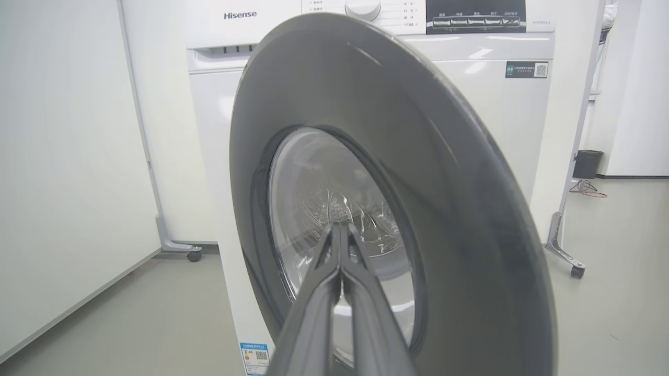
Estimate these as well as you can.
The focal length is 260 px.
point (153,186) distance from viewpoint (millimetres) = 1168
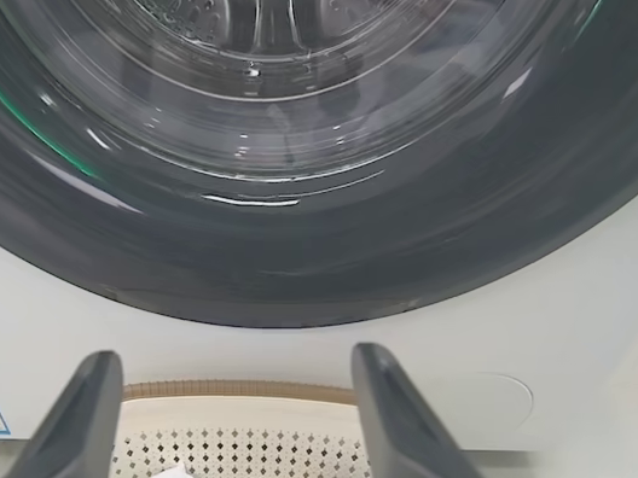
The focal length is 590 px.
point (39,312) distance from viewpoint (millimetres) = 421
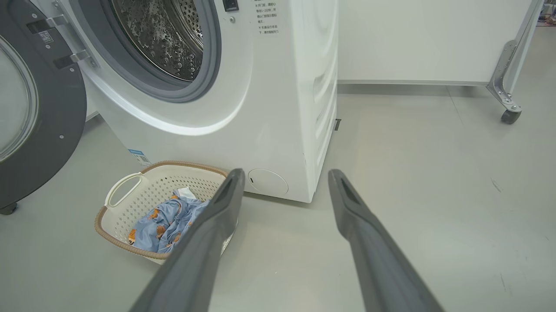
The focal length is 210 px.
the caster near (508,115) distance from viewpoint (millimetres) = 681
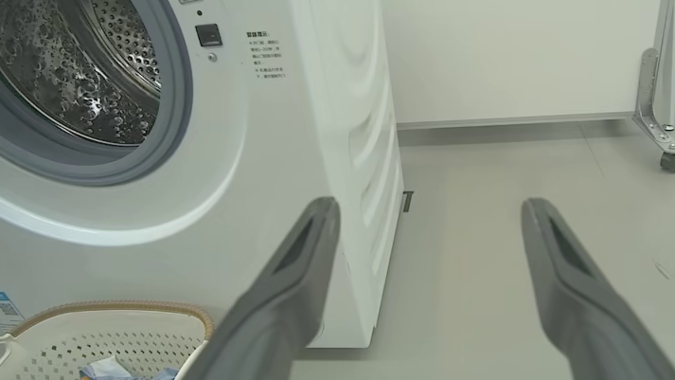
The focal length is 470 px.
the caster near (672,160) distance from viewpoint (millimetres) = 896
